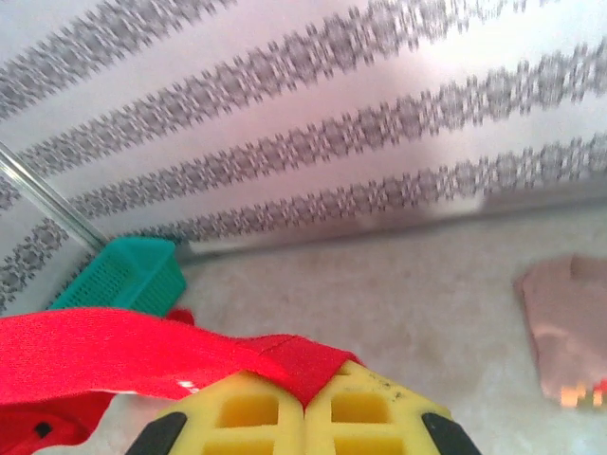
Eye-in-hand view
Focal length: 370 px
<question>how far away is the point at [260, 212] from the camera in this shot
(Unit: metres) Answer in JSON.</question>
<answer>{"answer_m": 0.76}</answer>
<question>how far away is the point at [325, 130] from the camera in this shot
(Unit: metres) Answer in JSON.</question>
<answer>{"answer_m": 0.59}</answer>
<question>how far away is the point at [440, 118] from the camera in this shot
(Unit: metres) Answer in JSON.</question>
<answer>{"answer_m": 0.54}</answer>
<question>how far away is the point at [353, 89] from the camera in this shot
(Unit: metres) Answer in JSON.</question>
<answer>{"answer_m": 0.53}</answer>
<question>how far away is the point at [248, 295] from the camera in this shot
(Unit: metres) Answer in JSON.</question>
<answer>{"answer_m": 0.74}</answer>
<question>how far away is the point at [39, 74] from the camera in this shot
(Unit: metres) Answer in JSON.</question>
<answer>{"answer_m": 0.63}</answer>
